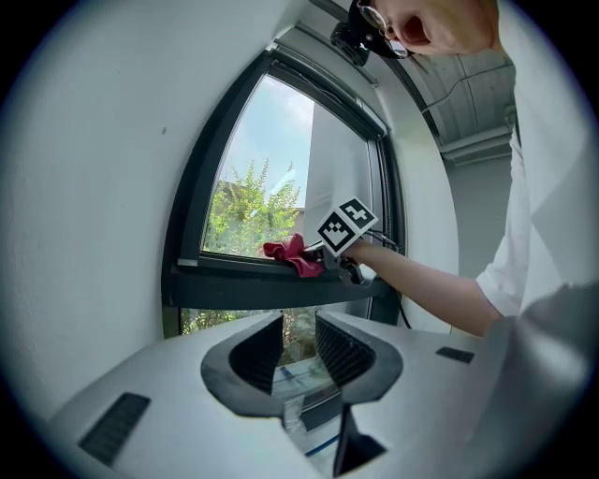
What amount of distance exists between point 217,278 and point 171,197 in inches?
5.71

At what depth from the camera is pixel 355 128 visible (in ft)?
2.029

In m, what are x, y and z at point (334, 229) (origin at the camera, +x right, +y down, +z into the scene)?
(0.060, -0.020, 0.229)

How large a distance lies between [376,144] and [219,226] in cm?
86.3

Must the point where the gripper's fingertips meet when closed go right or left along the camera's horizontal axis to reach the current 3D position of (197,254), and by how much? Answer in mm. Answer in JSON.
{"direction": "left", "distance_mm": 168}

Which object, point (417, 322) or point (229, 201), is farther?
point (417, 322)

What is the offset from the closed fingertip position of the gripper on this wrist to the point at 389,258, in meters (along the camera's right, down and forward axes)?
(0.149, -0.025, 0.107)

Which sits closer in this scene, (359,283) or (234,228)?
(359,283)

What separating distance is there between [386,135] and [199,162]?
0.932m

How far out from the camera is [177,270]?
0.613 feet

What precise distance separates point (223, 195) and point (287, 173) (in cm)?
21.0

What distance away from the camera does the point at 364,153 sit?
688mm

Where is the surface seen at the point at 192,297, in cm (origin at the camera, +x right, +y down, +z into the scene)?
(-17.7, 9.3, 19.6)

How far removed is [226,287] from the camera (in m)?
0.227

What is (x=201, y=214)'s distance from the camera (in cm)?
20.5

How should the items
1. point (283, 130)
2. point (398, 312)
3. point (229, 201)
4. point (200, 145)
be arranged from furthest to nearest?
point (398, 312)
point (283, 130)
point (229, 201)
point (200, 145)

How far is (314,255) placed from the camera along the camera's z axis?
304 mm

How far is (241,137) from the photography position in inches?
13.02

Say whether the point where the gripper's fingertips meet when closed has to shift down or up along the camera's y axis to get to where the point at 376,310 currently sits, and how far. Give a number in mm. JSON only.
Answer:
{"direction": "down", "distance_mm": 268}

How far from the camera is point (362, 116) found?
20.96 inches

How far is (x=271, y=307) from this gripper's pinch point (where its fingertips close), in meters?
0.190

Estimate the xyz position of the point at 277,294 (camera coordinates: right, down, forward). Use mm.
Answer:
(-42, 108, 279)

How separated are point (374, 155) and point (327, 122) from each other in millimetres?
313

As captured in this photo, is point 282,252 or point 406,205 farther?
point 406,205

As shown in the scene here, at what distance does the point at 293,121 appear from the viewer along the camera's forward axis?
1.417 feet

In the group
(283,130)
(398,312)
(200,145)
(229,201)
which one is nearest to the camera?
(200,145)

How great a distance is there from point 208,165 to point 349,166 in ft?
1.990
